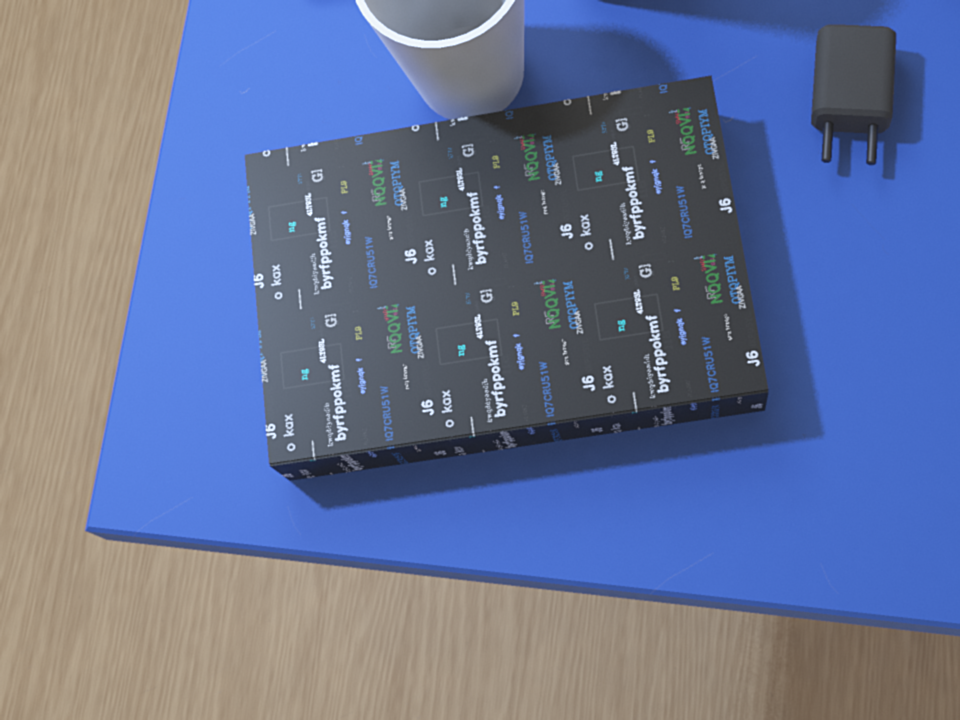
Question: Is the spot at pixel (748, 545) nearer than 40 centimeters to the camera or not?
[A] No [B] Yes
Answer: A

Question: Give me the depth of the book at (501, 282).
[A] 109.8 centimeters [B] 192.0 centimeters [C] 62.8 centimeters [D] 35.9 centimeters
Answer: C

Question: Depth estimate for the plug at (853, 83), please.
[A] 15.3 centimeters [B] 64.2 centimeters [C] 24.7 centimeters [D] 39.8 centimeters
Answer: B

Question: Give me the depth of the spot at pixel (137, 215).
[A] 276.8 centimeters [B] 91.3 centimeters [C] 159.0 centimeters [D] 52.4 centimeters
Answer: C

Question: Distance of the spot at pixel (375, 203) from the lens?
[A] 119.7 centimeters [B] 64.6 centimeters [C] 221.7 centimeters
Answer: B

Question: Tell me the distance between the camera and the spot at pixel (765, 55).
[A] 67.5 centimeters [B] 120.6 centimeters [C] 215.3 centimeters [D] 384.5 centimeters
Answer: A

